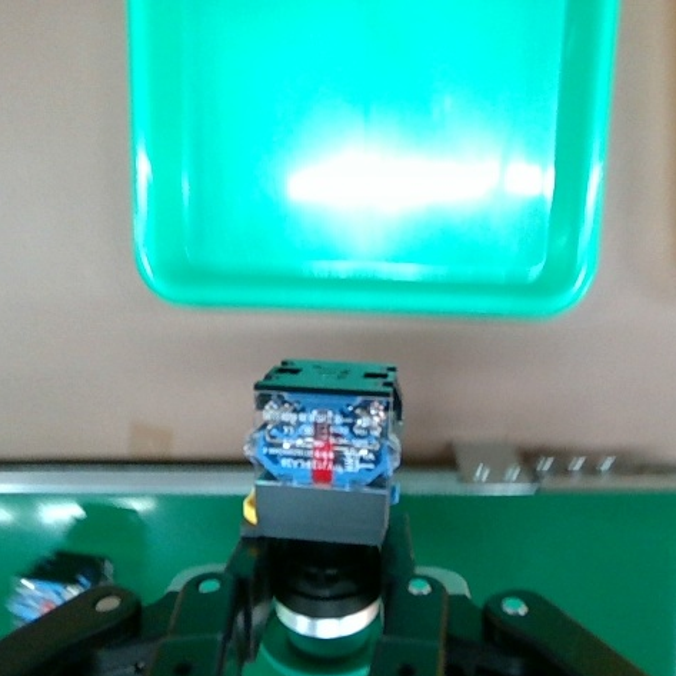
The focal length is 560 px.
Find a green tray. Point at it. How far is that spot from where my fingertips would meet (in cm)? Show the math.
Where the fingertips would meet: pixel (331, 546), depth ≈ 16.4 cm
Green tray: pixel (372, 156), depth ≈ 31.4 cm
Ahead = object depth − fingertip depth = 31.4 − 16.4 = 15.0 cm
Right of the fingertips ≈ 1.3 cm
Down from the fingertips ≈ -16.7 cm
Straight-line distance = √(ahead² + right² + down²) = √(15.0² + 1.3² + (-16.7)²) = 22.5 cm
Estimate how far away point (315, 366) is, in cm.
15.3
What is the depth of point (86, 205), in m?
0.335
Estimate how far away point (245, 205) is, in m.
0.325
